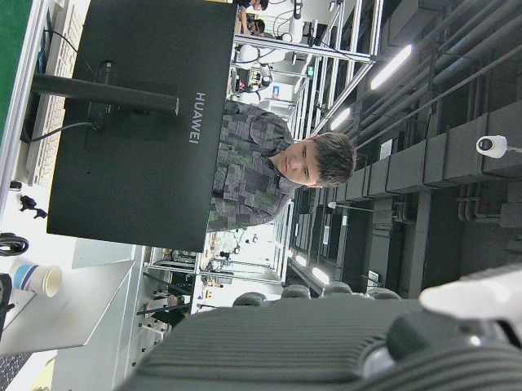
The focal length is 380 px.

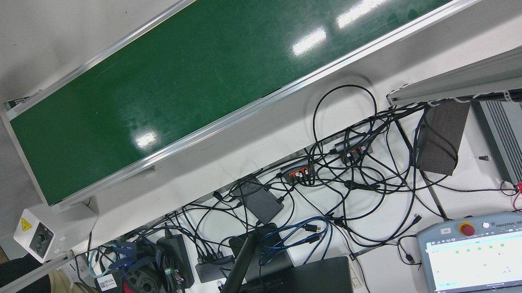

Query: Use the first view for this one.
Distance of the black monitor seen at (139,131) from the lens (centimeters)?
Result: The camera is 77cm from the black monitor seen at (139,131).
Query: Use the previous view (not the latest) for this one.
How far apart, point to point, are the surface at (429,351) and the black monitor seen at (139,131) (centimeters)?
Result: About 77cm.
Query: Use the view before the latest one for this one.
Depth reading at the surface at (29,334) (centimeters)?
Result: Its depth is about 79cm.
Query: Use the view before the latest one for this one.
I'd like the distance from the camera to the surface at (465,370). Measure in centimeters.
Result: It's about 6cm away.
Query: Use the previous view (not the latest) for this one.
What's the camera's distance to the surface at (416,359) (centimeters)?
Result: That's 7cm.
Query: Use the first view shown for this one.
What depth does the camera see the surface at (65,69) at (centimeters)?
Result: I'd say 83cm.
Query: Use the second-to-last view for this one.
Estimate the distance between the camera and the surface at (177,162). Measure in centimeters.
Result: Roughly 76cm from the viewpoint.
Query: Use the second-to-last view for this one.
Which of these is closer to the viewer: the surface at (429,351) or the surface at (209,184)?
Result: The surface at (429,351), I think.
